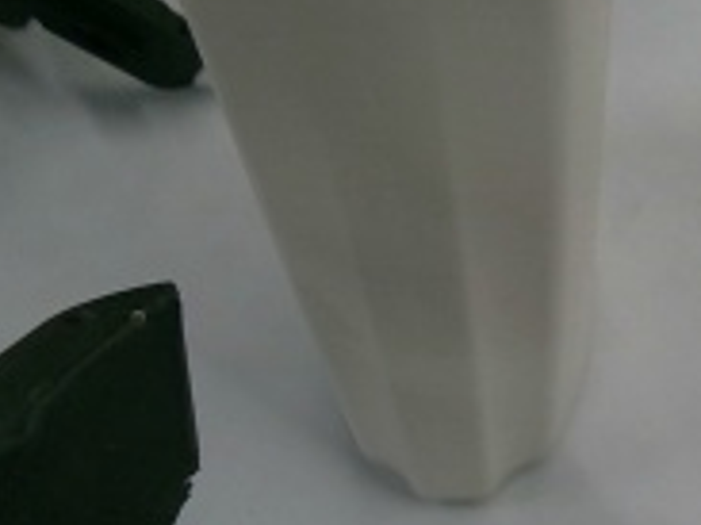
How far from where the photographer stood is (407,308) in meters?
0.117

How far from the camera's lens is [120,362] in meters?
0.077

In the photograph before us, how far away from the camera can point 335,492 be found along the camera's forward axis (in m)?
0.176

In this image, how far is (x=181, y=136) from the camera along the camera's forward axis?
244mm

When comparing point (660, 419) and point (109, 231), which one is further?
point (109, 231)

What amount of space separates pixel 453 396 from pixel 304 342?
7.0 centimetres

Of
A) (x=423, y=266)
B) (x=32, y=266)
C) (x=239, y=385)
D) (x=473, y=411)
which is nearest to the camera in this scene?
(x=423, y=266)

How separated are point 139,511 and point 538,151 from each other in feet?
0.184

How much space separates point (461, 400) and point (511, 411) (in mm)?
13

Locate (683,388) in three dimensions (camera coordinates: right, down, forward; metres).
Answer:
(0.073, 0.028, 0.173)

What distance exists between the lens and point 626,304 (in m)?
0.187

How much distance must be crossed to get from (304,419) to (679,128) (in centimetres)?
12.4

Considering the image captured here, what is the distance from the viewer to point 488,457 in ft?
0.503

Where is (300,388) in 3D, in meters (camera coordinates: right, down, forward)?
(-0.010, 0.028, 0.192)

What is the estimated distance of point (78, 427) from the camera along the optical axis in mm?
72

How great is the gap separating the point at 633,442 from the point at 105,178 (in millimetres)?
154

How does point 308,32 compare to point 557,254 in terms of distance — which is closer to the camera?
point 308,32

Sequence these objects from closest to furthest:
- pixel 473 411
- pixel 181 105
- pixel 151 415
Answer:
pixel 151 415 → pixel 473 411 → pixel 181 105

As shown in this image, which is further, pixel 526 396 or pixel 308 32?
pixel 526 396

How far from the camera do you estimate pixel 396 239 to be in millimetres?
106

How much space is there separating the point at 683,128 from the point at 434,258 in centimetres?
13.8

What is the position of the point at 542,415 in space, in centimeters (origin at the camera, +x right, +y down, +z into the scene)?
(3.6, 2.9, 15.1)

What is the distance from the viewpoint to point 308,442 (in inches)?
7.26
